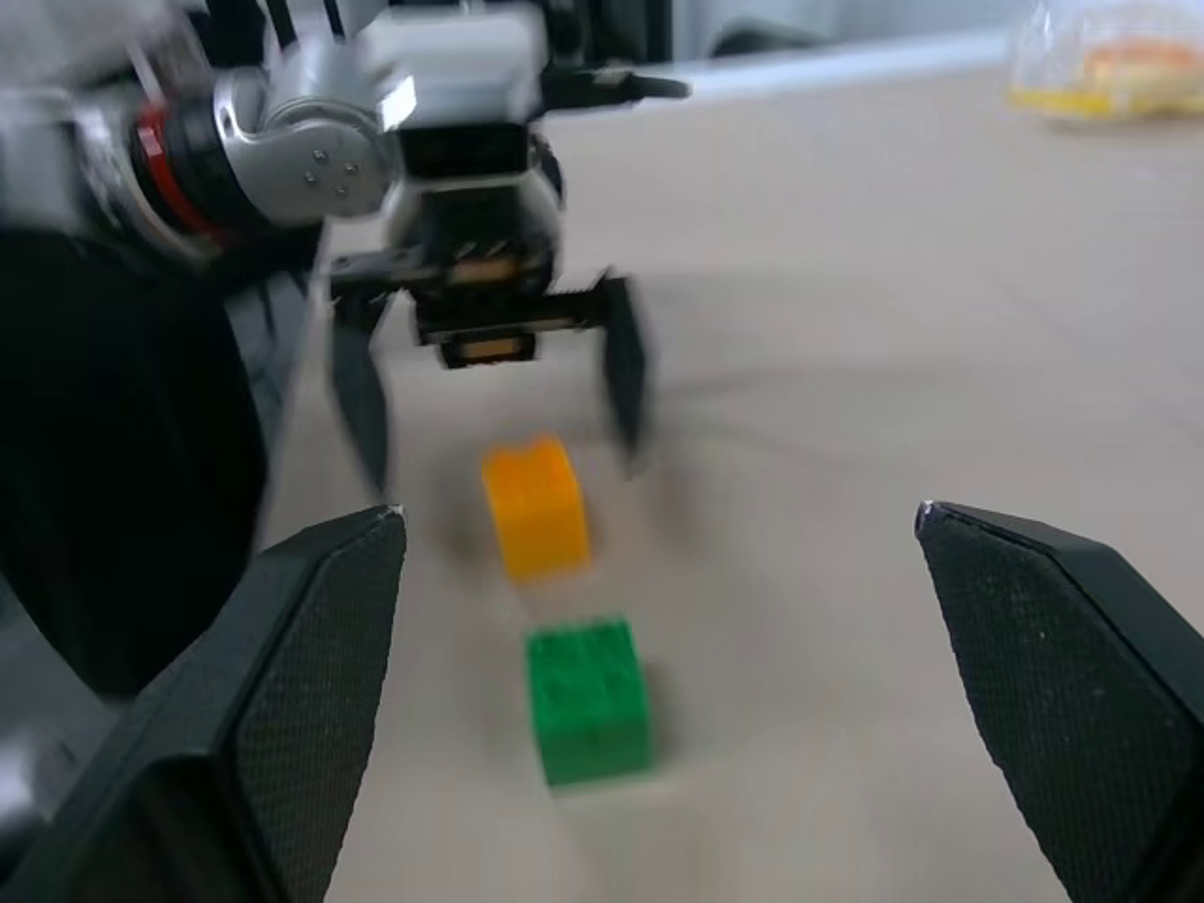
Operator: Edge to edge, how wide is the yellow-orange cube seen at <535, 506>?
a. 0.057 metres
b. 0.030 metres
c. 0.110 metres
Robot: b.
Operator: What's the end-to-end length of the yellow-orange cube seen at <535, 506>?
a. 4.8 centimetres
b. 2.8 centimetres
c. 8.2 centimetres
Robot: a.
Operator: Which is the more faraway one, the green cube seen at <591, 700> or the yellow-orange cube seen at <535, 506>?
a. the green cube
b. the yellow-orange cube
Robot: b.
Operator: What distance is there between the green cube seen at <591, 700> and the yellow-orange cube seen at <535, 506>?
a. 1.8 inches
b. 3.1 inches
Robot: b.
